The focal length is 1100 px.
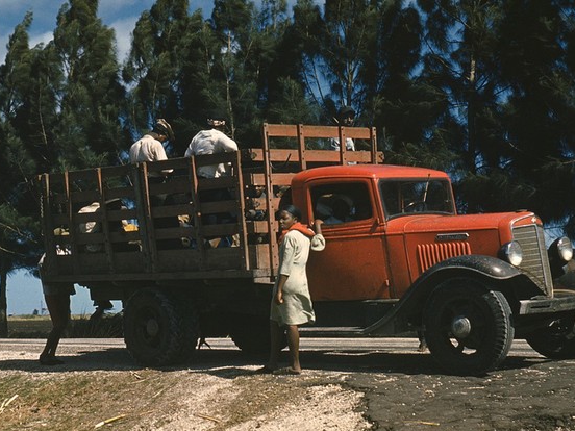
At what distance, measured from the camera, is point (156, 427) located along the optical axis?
10289mm

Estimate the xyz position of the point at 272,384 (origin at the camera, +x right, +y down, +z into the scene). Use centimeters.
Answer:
(-15, 168, 1092)

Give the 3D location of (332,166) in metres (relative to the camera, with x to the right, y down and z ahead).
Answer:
(0.52, -0.57, 12.63)

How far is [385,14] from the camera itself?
85.9ft

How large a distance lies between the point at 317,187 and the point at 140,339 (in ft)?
10.1

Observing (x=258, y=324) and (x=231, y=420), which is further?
(x=258, y=324)

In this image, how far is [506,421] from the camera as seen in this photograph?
8860mm

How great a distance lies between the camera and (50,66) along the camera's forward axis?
30554mm

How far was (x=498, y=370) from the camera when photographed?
1108cm

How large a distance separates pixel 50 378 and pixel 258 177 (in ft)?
11.6

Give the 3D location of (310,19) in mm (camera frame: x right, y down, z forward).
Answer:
(584, -4903, 27529)

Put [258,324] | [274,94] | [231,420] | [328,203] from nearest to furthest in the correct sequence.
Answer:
[231,420] → [328,203] → [258,324] → [274,94]

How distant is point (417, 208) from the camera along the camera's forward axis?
12.4 m

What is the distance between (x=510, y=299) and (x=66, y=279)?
20.3ft

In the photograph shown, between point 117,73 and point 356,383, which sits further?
point 117,73

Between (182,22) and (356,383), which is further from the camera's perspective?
(182,22)

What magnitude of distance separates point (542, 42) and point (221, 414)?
1098cm

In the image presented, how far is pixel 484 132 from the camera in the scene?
22691 millimetres

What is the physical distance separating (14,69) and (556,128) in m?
17.6

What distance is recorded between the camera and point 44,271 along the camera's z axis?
49.2ft

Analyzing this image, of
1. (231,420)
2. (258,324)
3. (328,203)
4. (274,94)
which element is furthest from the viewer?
(274,94)

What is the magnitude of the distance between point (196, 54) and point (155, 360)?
53.3 feet

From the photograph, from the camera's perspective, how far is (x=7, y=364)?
15.1m
